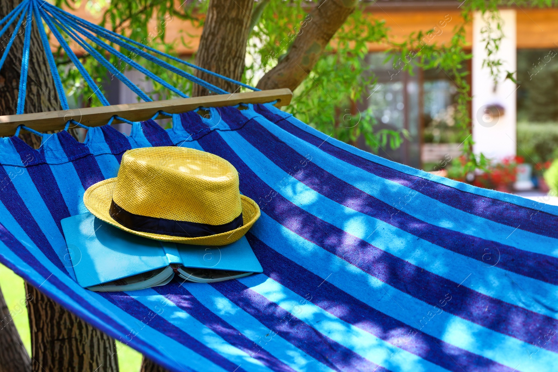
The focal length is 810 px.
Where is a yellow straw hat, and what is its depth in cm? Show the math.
Position in the image: (175, 198)
Edge pixels: (88, 188), (259, 208)
Apparent span = sqrt((259 - 88)^2 + (208 - 188)^2) = 172 px
True span: about 25.5 cm
Distance from the camera = focal length * true span / apparent span = 810 * 25.5 / 172 = 120.1 cm
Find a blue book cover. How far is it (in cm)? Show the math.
Position in the image: (141, 252)
Edge pixels: (67, 248), (258, 263)
Apparent span = sqrt((258 - 67)^2 + (263 - 248)^2) = 192 px
True span: about 28.0 cm
Distance from the camera = focal length * true span / apparent span = 810 * 28.0 / 192 = 118.1 cm
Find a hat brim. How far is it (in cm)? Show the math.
Position in the image: (105, 199)
Edge pixels: (83, 200), (249, 229)
Apparent span = sqrt((249 - 83)^2 + (229 - 200)^2) = 169 px
True span: about 25.5 cm
Distance from the camera = focal length * true span / apparent span = 810 * 25.5 / 169 = 122.2 cm
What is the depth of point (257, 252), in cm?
124.9
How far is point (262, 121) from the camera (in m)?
1.423
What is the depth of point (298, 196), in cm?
130.0
